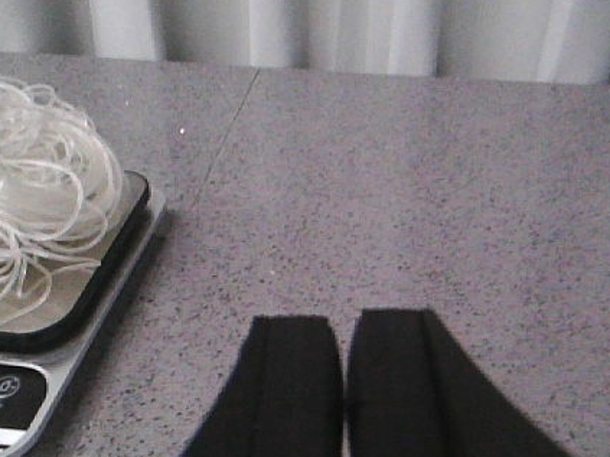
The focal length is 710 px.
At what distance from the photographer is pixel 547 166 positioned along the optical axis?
0.525 meters

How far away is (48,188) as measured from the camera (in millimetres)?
353

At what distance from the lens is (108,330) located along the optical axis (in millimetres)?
383

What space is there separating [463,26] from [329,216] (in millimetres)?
302

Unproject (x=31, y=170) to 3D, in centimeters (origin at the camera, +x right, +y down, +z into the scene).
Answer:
(-13.4, -2.9, 35.2)

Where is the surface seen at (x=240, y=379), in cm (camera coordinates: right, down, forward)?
(-0.8, 1.9, 9.1)

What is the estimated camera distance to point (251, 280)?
0.416m

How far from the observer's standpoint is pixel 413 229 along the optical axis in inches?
17.98

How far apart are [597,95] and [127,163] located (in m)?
0.415

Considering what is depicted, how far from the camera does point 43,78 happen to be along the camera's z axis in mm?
654

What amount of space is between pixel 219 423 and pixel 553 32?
2.097 ft

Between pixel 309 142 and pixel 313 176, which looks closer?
pixel 313 176

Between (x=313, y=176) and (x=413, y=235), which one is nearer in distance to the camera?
(x=413, y=235)

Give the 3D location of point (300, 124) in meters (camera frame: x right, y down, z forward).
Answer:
(-0.004, -0.085, 0.579)

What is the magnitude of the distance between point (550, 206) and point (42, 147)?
1.059 ft

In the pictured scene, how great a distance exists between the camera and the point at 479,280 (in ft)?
1.365

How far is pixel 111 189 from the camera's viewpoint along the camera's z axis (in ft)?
1.267

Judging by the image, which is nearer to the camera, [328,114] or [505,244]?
[505,244]

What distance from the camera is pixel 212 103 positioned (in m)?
0.615

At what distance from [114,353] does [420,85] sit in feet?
1.294

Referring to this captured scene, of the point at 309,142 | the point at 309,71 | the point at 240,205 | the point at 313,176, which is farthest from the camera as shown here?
the point at 309,71

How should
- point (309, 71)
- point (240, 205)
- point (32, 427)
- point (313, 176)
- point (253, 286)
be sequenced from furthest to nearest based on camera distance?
point (309, 71) → point (313, 176) → point (240, 205) → point (253, 286) → point (32, 427)

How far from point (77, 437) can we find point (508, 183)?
32.6cm
